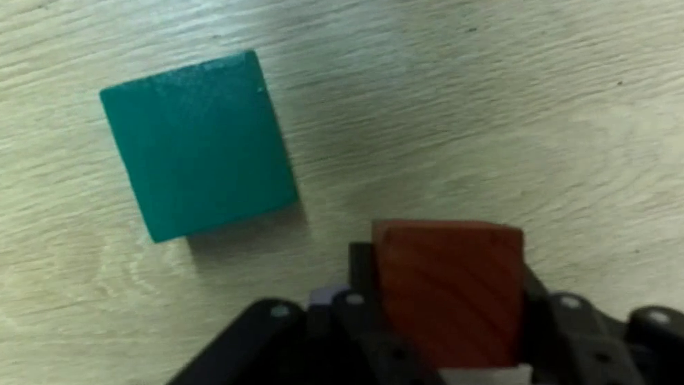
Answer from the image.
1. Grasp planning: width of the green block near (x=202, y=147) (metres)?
0.05 m
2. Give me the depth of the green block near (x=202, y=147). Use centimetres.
16 cm
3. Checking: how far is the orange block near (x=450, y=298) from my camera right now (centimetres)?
14 cm
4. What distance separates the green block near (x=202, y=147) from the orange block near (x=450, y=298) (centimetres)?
9 cm
